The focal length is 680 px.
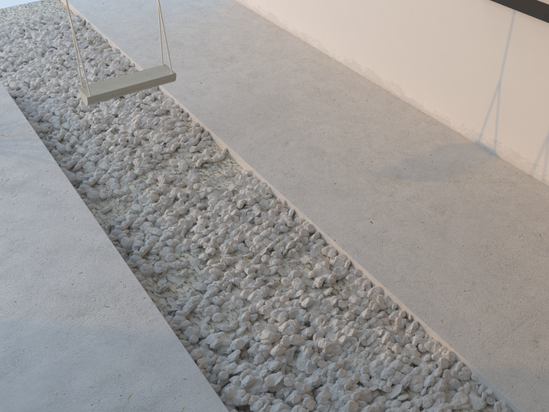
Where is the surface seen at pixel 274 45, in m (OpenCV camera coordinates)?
(0.00, -1.07, 4.63)

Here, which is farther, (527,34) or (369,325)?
(527,34)

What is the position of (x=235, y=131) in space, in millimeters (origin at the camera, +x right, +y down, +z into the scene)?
(-210, -398, 3702)

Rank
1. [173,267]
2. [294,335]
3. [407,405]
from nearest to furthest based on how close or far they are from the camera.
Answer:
1. [407,405]
2. [294,335]
3. [173,267]

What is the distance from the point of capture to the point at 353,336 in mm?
2473

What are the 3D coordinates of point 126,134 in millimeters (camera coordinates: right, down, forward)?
(-822, -396, 3785)

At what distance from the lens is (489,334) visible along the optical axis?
2.45m

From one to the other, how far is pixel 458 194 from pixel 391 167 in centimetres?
37

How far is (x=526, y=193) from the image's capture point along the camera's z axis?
3164 millimetres

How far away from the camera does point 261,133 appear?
145 inches

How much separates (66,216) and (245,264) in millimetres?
849

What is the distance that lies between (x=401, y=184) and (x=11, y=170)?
1.91 m

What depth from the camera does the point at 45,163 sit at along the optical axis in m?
3.38

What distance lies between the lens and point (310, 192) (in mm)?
3218

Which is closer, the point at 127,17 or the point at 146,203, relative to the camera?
the point at 146,203

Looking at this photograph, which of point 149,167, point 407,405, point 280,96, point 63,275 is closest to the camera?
point 407,405

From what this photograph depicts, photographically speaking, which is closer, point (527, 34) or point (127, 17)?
point (527, 34)

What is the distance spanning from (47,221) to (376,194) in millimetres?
1501

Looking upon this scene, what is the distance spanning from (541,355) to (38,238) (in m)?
2.06

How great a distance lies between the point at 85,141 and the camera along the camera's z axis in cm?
370

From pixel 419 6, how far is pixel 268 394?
227 cm

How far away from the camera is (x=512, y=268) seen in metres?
2.74

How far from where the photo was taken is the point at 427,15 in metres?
3.56
